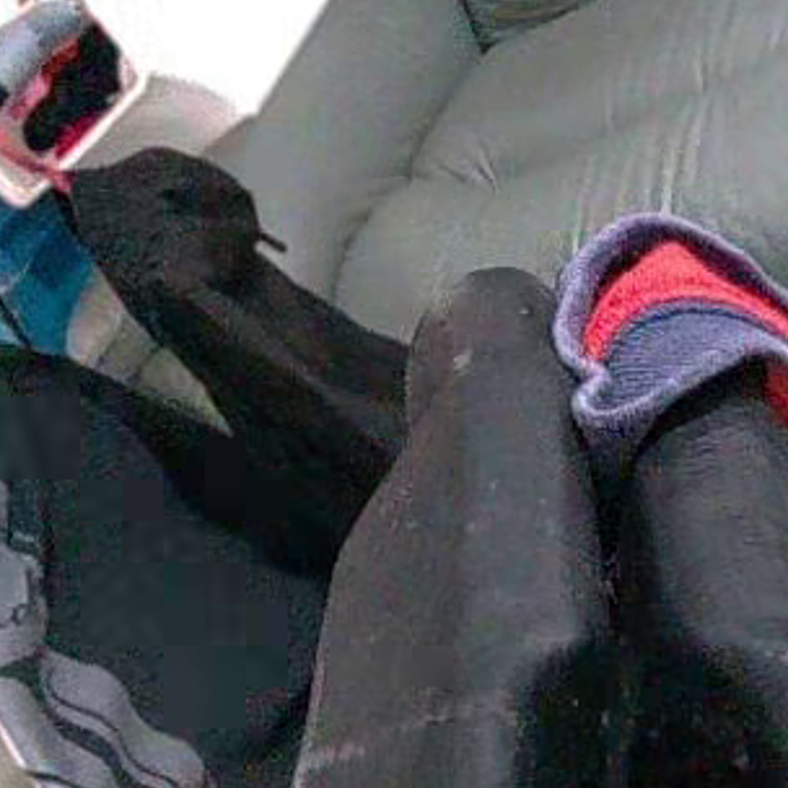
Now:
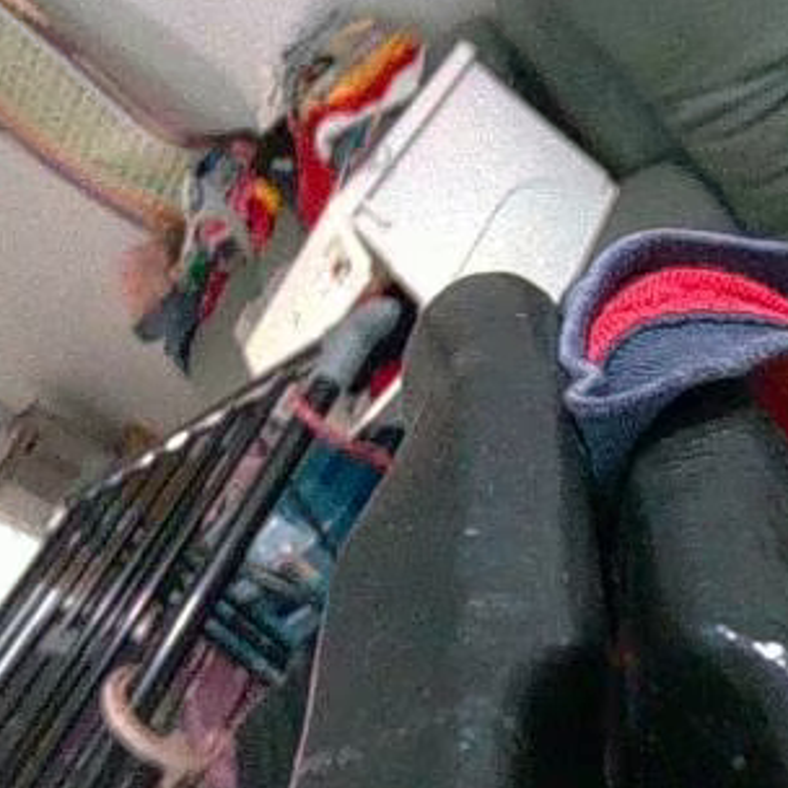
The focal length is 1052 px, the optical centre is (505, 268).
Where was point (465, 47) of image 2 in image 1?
out of view
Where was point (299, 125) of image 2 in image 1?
out of view
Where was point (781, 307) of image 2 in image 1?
on the gripper
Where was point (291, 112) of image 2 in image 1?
out of view
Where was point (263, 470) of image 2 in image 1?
out of view
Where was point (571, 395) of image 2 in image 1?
on the gripper
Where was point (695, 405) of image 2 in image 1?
on the gripper
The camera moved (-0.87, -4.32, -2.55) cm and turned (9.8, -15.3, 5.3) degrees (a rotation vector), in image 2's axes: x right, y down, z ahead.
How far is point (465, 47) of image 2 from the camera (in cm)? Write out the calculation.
Match in image 1: out of view, so can't triangulate
Depth ≈ 127.7 cm
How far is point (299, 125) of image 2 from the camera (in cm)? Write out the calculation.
Match in image 1: out of view, so can't triangulate
Depth ≈ 155.6 cm
